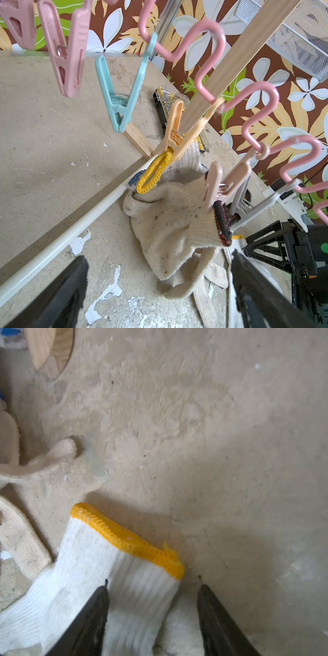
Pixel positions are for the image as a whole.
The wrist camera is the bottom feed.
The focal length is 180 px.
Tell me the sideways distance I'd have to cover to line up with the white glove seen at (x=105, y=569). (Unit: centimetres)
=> 3 centimetres to the left
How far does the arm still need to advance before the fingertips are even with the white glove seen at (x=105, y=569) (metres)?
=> about 0.01 metres
